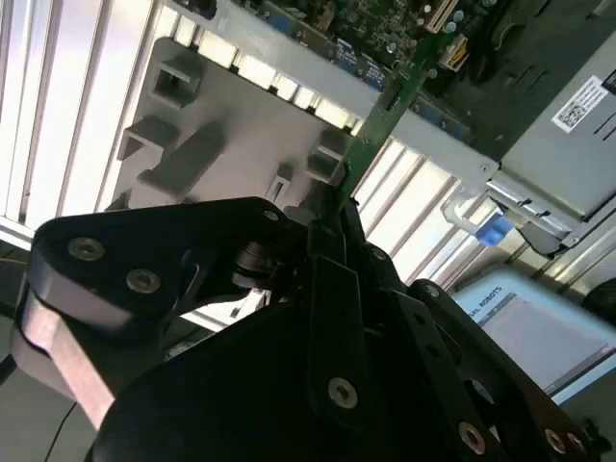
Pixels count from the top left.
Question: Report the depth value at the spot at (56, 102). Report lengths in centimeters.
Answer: Maybe 37.2 centimeters.

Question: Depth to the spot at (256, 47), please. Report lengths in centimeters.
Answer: Approximately 18.1 centimeters.

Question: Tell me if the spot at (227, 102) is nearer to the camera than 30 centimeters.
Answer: No

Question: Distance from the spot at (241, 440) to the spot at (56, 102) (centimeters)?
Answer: That's roughly 42.3 centimeters.

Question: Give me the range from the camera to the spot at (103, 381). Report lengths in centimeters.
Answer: Maybe 6.4 centimeters.

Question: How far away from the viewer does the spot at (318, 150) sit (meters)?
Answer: It's roughly 0.371 meters from the lens.

